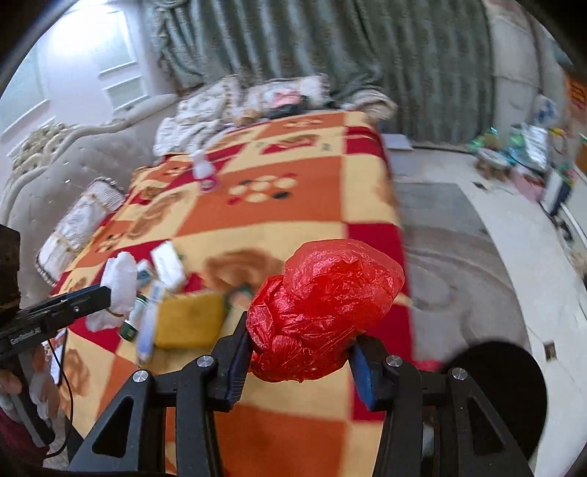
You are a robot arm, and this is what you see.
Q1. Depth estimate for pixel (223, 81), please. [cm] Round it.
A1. 141 centimeters

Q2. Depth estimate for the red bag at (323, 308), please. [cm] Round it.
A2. 9 centimeters

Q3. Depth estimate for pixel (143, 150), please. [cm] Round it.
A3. 125 centimeters

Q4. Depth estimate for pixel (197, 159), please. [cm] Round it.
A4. 46 centimeters

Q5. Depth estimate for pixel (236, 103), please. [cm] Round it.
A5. 145 centimeters

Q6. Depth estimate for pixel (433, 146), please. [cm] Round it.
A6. 152 centimeters

